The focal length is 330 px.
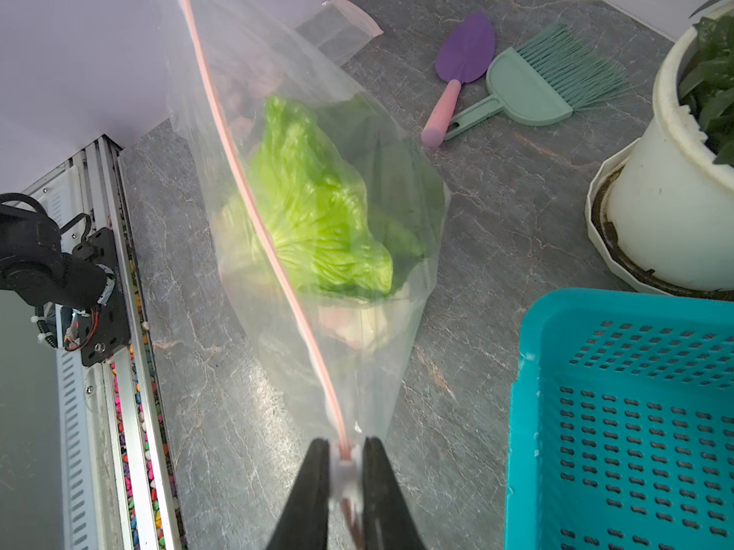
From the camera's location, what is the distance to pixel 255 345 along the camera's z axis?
1.253 feet

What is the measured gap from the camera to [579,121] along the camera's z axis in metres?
0.388

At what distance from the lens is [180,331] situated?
0.412 metres

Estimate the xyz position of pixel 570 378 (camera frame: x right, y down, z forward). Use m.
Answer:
(0.173, 0.083, 0.304)

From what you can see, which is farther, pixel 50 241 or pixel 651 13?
pixel 651 13

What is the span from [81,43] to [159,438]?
0.555 meters

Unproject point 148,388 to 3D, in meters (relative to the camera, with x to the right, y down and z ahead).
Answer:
(-0.272, 0.132, 0.395)

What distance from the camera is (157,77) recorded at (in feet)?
1.817

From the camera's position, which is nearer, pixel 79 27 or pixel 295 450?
pixel 295 450

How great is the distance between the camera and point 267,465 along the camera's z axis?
1.096 ft

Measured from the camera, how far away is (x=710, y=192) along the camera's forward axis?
212 millimetres

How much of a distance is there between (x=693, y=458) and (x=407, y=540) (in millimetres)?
325

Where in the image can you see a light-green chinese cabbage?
(315, 208)

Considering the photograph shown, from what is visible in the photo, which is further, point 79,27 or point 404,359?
point 79,27

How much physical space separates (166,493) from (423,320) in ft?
1.067

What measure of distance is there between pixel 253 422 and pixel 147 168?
442 mm

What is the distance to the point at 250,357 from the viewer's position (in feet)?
1.242

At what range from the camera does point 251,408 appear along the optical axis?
1.173 feet
